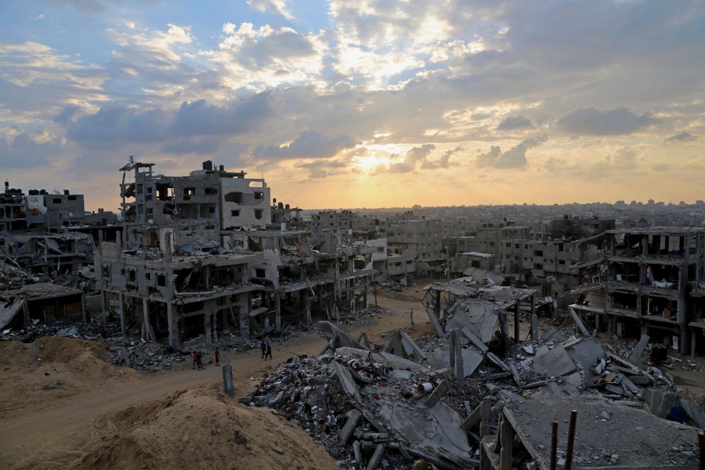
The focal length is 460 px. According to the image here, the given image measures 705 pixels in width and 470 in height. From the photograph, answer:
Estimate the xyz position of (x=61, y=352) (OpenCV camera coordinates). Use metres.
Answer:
(-15.48, 6.26, 24.81)

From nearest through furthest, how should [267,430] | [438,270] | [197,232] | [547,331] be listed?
[267,430]
[547,331]
[197,232]
[438,270]

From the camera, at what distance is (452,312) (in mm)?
23660

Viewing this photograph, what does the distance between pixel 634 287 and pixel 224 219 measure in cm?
3967

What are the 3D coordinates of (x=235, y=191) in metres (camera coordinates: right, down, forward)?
(-13.31, -4.94, 52.73)

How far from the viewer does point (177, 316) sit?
26638 mm

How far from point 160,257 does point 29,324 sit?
9545mm

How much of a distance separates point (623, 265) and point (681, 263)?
13.9ft

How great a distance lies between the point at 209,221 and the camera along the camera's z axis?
4743cm

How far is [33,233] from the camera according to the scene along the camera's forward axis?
167ft

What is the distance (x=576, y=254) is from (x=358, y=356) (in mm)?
33482

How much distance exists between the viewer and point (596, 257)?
39.5 meters

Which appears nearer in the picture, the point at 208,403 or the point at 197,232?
the point at 208,403

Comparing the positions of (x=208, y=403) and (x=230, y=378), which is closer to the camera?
(x=208, y=403)

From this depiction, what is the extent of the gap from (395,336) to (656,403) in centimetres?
1068

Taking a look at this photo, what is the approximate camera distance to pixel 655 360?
2603 cm

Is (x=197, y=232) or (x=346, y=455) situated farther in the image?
(x=197, y=232)

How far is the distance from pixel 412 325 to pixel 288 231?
39.0 ft

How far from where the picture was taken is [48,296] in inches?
1174

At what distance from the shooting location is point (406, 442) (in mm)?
13689

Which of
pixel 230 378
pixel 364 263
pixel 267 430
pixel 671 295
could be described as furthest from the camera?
pixel 364 263

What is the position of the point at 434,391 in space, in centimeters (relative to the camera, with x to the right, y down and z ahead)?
(266, 510, 1506)

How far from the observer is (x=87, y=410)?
18846mm
